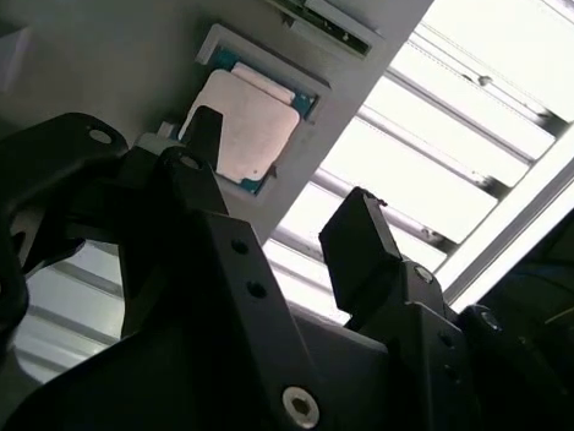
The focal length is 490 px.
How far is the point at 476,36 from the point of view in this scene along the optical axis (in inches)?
8.50

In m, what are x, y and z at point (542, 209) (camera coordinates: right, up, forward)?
(0.133, 0.003, 0.262)

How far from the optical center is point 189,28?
7.77 inches

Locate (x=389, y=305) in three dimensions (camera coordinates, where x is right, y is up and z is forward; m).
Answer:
(0.023, -0.020, 0.111)

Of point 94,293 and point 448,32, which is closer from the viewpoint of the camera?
point 448,32

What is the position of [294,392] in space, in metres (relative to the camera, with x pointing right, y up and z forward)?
(0.001, -0.023, 0.064)

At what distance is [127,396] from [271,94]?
0.522 ft

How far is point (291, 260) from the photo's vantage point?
0.270 meters

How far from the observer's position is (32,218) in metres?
0.083

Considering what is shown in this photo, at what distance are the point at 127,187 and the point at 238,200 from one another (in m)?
0.138

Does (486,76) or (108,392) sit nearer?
(108,392)

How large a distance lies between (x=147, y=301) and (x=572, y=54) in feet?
0.726

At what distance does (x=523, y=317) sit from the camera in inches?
54.56

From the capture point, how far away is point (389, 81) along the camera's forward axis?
223 mm

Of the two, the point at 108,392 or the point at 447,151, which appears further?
the point at 447,151

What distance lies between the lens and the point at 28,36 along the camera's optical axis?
0.194 metres

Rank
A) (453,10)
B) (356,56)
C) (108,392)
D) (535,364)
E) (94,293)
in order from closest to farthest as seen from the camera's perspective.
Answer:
(108,392)
(535,364)
(356,56)
(453,10)
(94,293)

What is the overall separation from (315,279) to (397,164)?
0.081 metres

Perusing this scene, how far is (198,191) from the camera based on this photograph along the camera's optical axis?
0.100m

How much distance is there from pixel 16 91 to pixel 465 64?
0.203m

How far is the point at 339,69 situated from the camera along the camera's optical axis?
0.691 feet

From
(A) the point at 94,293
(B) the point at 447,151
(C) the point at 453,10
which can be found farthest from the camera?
(A) the point at 94,293

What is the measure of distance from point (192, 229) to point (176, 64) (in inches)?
5.48
